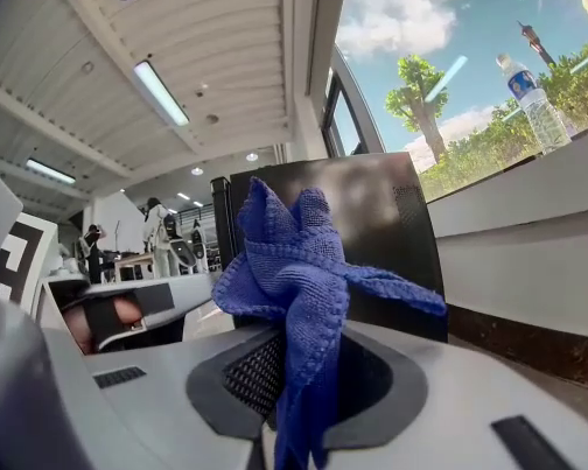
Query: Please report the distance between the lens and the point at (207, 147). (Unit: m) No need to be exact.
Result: 3.3 m
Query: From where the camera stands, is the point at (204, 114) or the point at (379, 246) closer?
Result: the point at (379, 246)
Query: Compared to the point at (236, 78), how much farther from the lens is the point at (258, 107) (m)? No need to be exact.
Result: 0.7 m
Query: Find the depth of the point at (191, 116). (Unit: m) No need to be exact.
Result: 2.5 m
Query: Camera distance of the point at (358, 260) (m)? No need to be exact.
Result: 0.3 m
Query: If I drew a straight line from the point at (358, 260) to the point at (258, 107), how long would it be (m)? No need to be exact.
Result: 3.4 m
